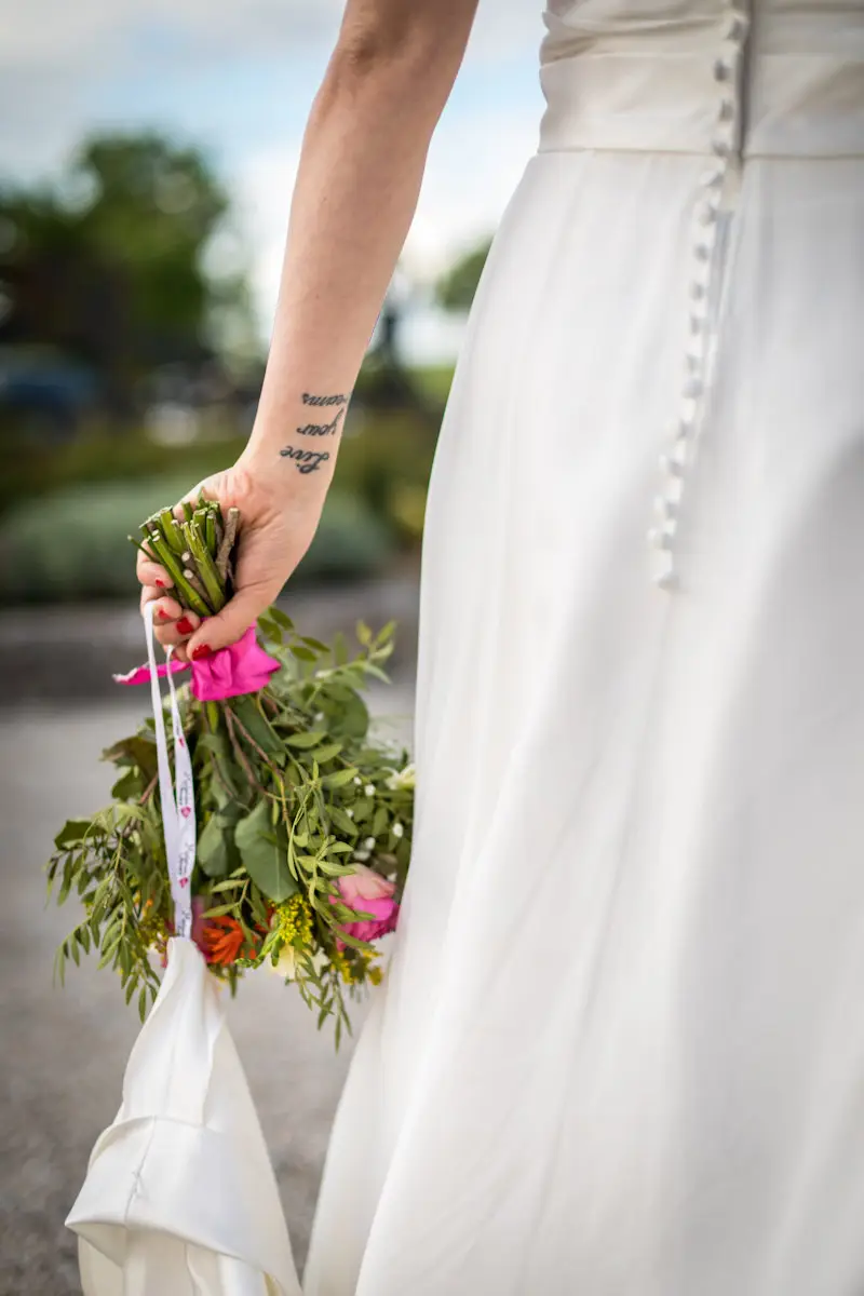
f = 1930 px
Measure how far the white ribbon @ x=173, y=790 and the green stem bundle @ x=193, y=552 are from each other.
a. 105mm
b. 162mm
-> b.
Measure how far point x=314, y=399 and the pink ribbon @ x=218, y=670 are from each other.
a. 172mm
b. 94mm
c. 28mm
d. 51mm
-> a.
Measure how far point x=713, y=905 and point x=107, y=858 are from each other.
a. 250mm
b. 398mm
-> b.
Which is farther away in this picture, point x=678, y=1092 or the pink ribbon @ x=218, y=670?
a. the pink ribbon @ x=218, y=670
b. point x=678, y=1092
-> a.
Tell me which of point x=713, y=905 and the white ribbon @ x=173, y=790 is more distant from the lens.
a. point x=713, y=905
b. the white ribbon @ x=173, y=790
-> b.
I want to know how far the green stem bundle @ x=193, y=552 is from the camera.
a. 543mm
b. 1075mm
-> b.
